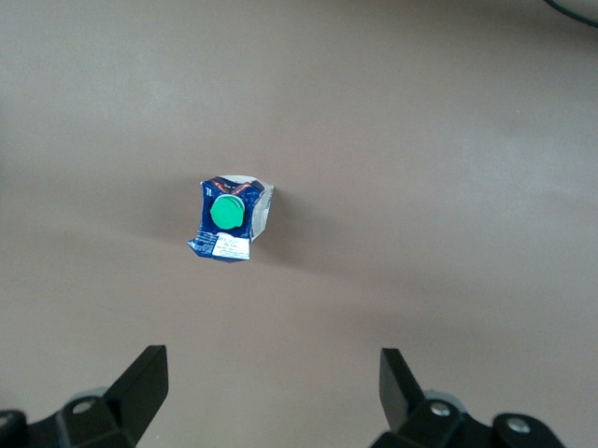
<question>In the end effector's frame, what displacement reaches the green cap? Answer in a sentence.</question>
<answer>In gripper coordinates, the offset from the fingertips to the green cap is 6.2 centimetres left, 5.1 centimetres up and 20.9 centimetres forward.</answer>
